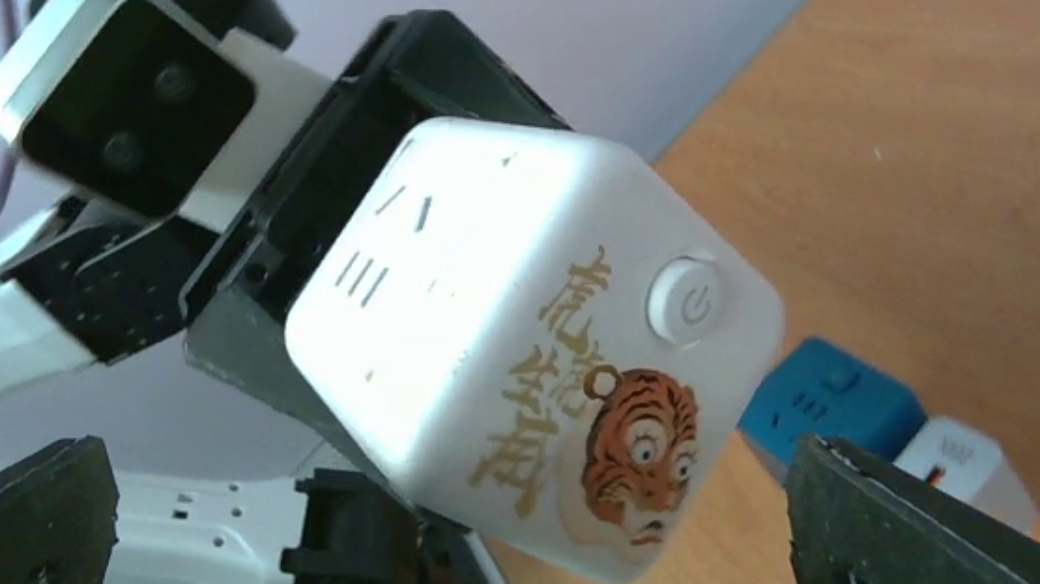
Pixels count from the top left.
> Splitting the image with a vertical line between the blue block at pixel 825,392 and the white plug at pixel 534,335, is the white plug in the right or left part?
Left.
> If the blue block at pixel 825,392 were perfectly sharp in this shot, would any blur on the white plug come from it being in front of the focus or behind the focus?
In front of the focus.
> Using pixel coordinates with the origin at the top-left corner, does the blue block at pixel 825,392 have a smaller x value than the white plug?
No.
